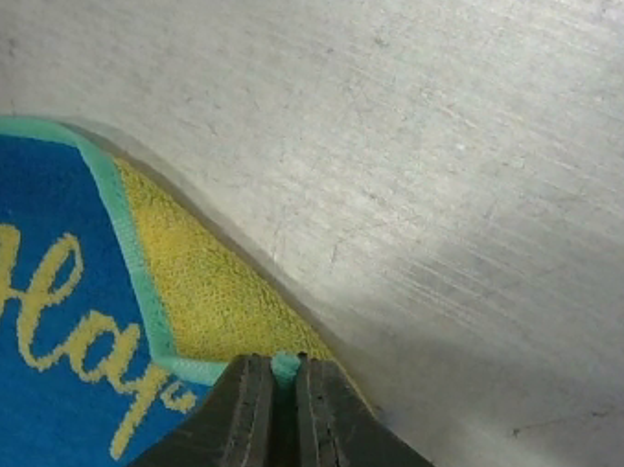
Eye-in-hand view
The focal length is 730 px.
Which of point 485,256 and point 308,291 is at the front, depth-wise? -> point 485,256
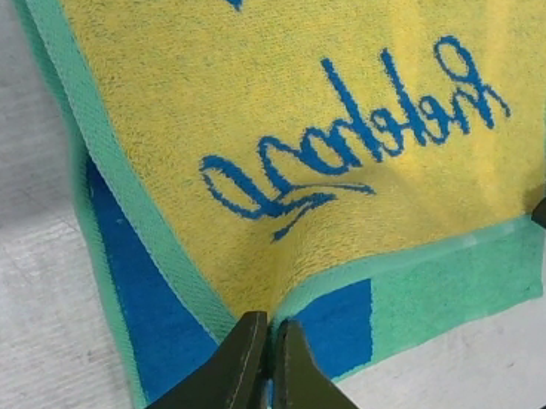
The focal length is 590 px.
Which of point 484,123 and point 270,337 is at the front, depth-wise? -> point 270,337
